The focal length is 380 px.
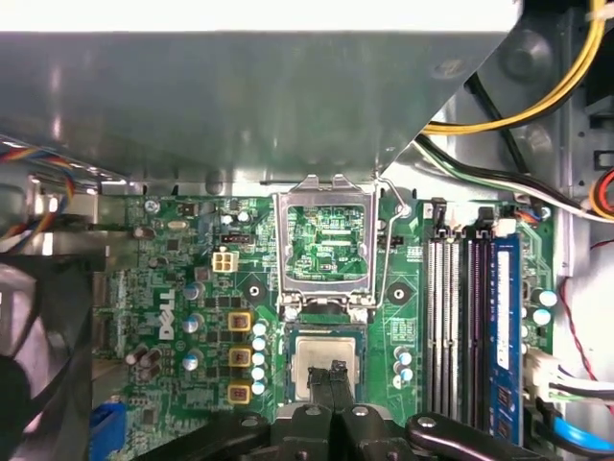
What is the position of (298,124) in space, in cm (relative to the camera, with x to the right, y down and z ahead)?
(-0.2, -3.1, 10.6)

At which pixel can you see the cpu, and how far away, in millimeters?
(320, 352), 192 millimeters

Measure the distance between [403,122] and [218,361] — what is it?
6.08 inches

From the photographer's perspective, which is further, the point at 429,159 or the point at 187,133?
the point at 429,159

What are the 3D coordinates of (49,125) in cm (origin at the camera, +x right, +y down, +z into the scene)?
(-7.5, -3.2, 10.9)

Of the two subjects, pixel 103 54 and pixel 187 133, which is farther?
pixel 187 133

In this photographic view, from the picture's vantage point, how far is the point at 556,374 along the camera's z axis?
0.17 metres

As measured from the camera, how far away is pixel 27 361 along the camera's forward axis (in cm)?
12.8

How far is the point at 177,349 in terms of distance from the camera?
19.9cm

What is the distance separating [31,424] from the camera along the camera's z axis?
136 millimetres

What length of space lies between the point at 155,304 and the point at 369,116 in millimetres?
156

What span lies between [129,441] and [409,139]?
203 mm

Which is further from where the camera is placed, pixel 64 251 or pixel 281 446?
pixel 64 251

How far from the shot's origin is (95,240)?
0.17 meters

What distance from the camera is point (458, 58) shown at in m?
0.07

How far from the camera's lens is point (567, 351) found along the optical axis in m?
0.20

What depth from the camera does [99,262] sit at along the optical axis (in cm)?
17.2

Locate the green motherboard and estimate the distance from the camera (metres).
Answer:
(172,289), 0.200 metres

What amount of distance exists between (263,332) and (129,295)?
7.5cm
